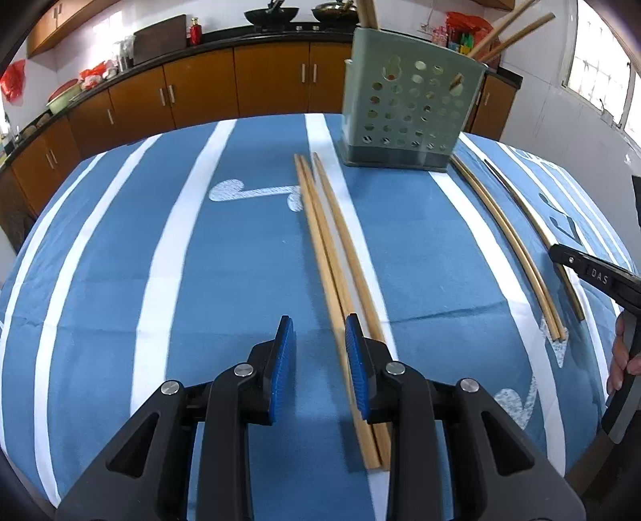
Question: The surface at x=401, y=198 and the green perforated holder at pixel x=409, y=100: distance? Reply in plain English.
Answer: approx 0.097 m

Question: The surface at x=510, y=355 and the surface at x=434, y=398: distance? Reply in plain English.
Answer: approx 0.114 m

Question: The surface at x=124, y=185 and the surface at x=521, y=214: distance? Reply in plain English.
Answer: approx 0.480 m

Question: The surface at x=257, y=80 and the surface at x=197, y=274: distance? Reply in plain English.
Answer: approx 1.273 m

